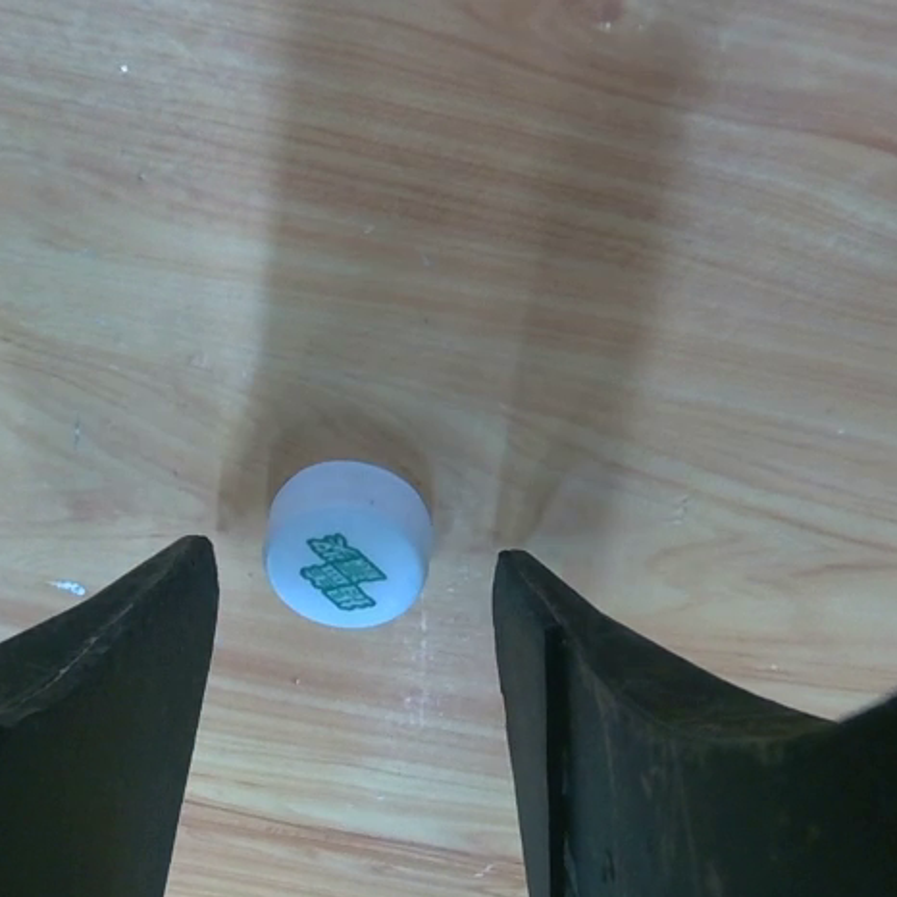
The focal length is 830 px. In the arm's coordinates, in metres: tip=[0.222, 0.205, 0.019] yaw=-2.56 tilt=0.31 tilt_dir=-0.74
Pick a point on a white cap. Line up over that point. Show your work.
White cap: at (347, 545)
Where the gripper would land: (351, 557)
Gap right in the picture ≈ 0.001 m
Gap up in the picture ≈ 0.008 m
Picture right, in the arm's axes = (cos(yaw), sin(yaw)) = (cos(-2.56), sin(-2.56)) = (-0.836, -0.549)
Picture up, in the arm's axes = (-sin(yaw), cos(yaw)) = (0.549, -0.836)
Move = gap right * picture right + gap up * picture up = 0.001 * (-0.836, -0.549) + 0.008 * (0.549, -0.836) = (0.004, -0.007) m
Goal = tip + move = (0.222, 0.205) + (0.004, -0.007) = (0.226, 0.198) m
Distance to move = sqrt(0.004^2 + (-0.007)^2) = 0.008 m
Lined up to begin with (within 0.02 m)? 0.008 < 0.02, so yes
